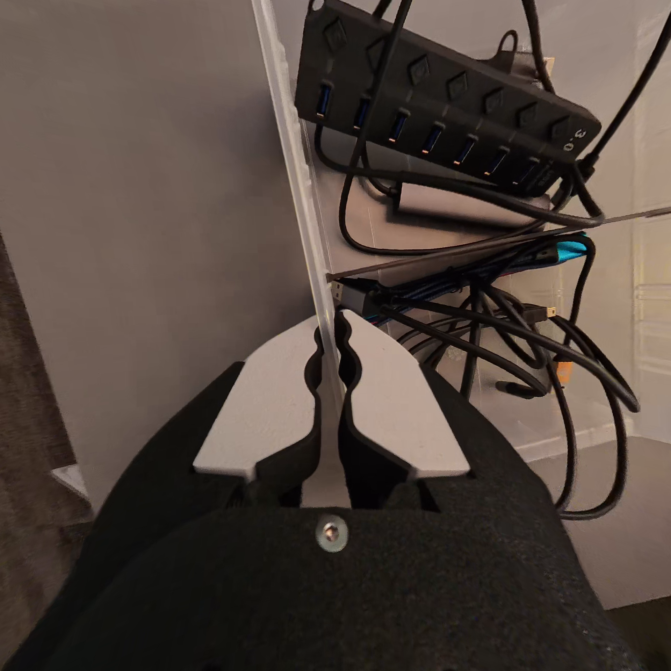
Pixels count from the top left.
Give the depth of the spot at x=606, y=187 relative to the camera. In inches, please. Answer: 8.7 in
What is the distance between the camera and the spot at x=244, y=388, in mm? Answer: 84 mm
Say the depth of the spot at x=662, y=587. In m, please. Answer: 0.296 m
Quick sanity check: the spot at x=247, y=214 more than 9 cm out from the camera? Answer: yes
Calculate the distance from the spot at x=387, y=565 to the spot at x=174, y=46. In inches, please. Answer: 10.9 in
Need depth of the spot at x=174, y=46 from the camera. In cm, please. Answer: 17.6 cm
